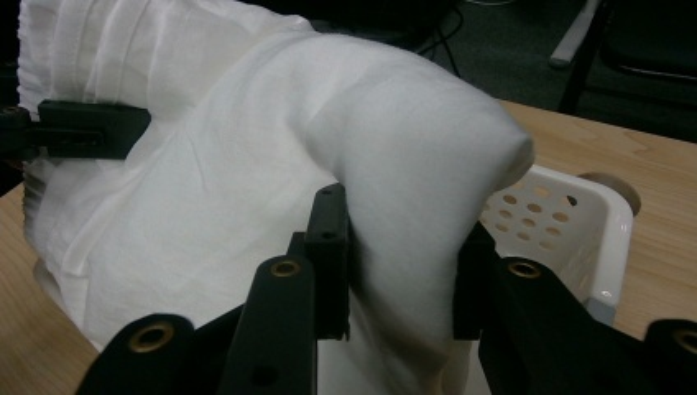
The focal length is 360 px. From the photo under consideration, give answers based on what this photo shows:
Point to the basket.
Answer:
[567, 218]

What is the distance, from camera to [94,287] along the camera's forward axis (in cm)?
14.1

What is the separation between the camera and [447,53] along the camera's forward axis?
1.453 meters

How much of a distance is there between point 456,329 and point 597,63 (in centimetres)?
148.9

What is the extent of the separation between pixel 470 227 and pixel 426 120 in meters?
0.025

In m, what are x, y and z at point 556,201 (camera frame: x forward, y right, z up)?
(0.210, 0.124, -0.002)

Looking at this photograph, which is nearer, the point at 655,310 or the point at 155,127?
the point at 155,127

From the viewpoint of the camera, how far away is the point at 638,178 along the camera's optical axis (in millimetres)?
283

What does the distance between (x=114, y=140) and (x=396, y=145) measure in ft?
0.431

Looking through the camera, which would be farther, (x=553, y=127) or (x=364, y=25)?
(x=364, y=25)

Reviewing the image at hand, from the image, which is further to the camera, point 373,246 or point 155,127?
point 155,127

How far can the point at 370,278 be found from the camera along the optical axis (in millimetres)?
88

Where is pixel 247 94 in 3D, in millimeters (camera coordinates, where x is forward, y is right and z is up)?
(128, -36, 37)

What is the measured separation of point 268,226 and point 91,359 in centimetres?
25.2

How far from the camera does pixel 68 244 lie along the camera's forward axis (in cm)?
15.2

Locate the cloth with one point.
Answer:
[403,190]

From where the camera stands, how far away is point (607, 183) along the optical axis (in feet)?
0.934

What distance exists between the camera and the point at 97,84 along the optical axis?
14.1 cm

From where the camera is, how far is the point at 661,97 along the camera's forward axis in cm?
104.5
